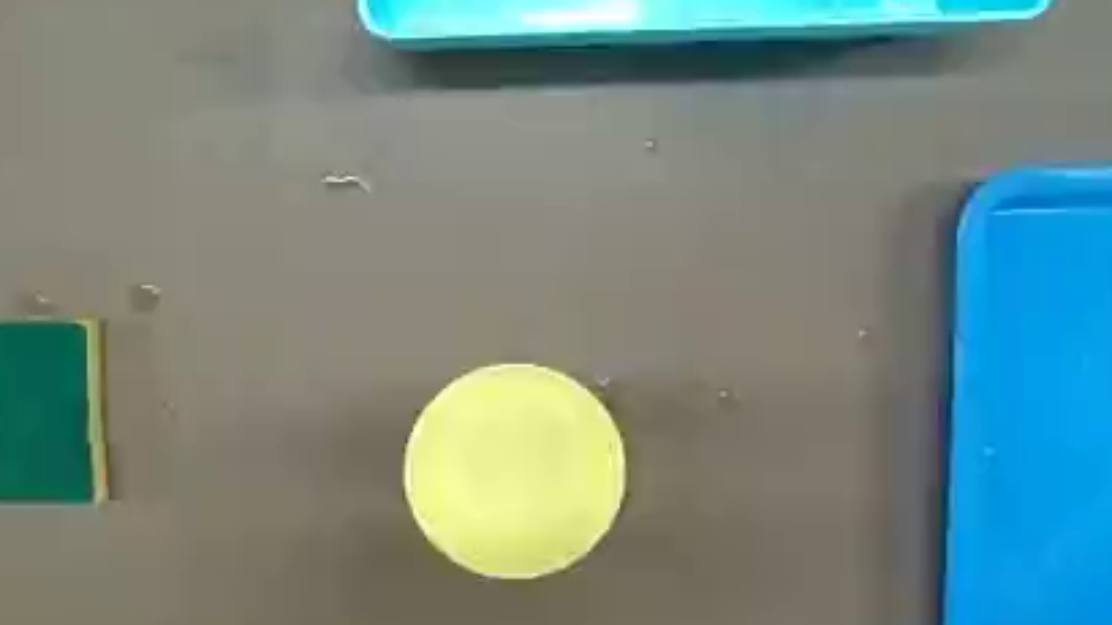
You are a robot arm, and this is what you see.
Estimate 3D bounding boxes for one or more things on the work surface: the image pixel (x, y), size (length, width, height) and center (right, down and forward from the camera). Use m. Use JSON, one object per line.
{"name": "yellow round disc", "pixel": [515, 471], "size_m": [0.117, 0.116, 0.041], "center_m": [-0.023, 0.086, 0.591]}

